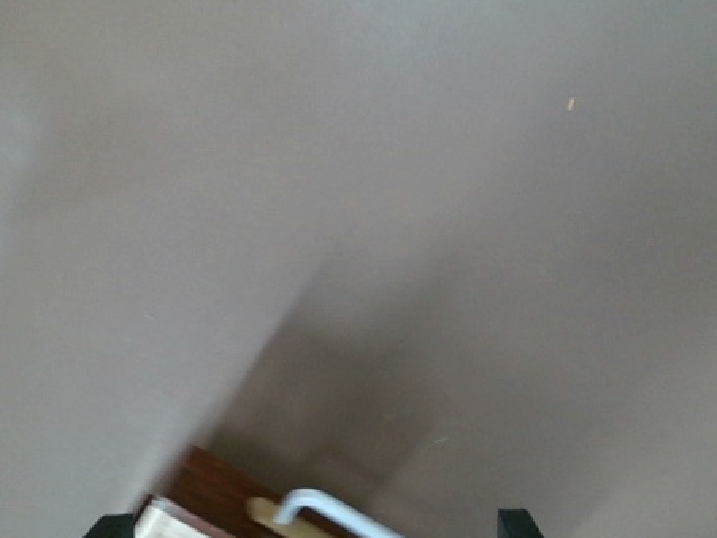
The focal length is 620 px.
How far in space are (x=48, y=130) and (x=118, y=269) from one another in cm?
12.8

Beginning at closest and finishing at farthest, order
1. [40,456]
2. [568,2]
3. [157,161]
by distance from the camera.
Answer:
[568,2], [157,161], [40,456]

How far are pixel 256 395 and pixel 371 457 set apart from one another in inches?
4.93

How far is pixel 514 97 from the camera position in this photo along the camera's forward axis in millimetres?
504

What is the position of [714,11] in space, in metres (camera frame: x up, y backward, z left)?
(0.200, -0.484, -0.278)

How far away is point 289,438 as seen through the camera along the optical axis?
57.7 centimetres

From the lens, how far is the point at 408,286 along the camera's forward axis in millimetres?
542

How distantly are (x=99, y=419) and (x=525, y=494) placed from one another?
1.368ft

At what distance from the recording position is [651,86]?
0.498m

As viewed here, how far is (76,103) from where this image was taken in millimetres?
516

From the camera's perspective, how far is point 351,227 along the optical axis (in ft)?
1.746

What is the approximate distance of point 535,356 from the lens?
0.551 metres

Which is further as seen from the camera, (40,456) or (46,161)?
(40,456)

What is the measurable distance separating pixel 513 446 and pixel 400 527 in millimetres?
139

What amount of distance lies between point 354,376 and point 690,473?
13.18 inches

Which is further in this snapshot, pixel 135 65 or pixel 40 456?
pixel 40 456

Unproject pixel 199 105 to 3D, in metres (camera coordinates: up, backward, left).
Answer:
(0.135, -0.514, 0.132)

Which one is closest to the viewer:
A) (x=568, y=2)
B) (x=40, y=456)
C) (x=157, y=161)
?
(x=568, y=2)

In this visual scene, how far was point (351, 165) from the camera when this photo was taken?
1.708ft

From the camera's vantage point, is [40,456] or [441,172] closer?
[441,172]

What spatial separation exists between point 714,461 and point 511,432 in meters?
0.195

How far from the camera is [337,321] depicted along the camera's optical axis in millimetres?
550

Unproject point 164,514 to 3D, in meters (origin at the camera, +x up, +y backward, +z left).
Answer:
(-0.171, -0.417, 0.135)
